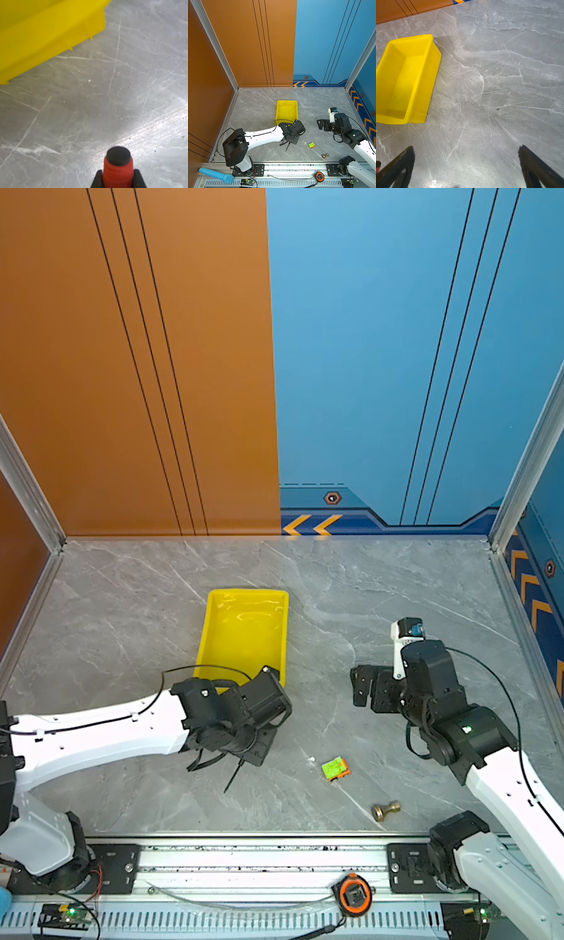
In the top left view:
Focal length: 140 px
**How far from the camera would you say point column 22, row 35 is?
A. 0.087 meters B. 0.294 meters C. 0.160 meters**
A

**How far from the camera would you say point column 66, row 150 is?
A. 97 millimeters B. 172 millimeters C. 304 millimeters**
B

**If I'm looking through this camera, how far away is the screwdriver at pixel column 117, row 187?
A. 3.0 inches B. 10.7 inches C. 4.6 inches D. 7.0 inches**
A

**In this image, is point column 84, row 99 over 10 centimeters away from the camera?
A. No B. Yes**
B

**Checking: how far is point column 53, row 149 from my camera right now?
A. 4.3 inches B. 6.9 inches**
B

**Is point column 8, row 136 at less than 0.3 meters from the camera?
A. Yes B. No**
A

